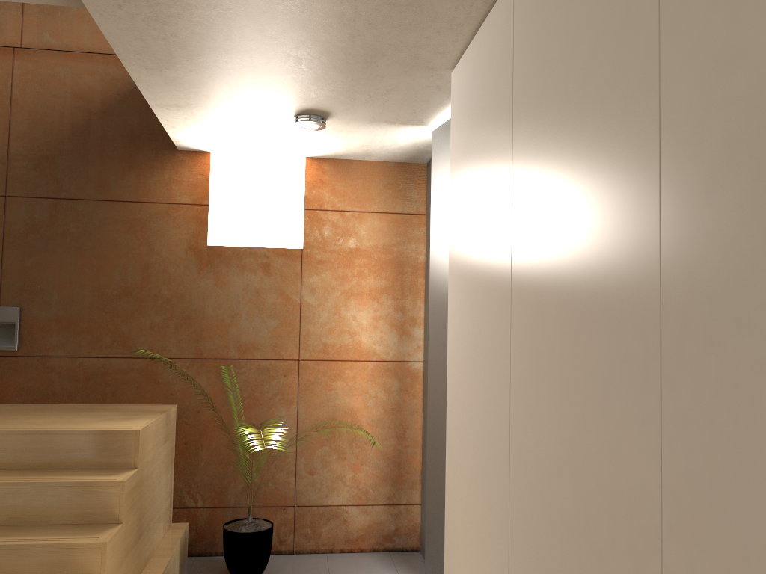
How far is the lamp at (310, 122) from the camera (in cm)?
351.6
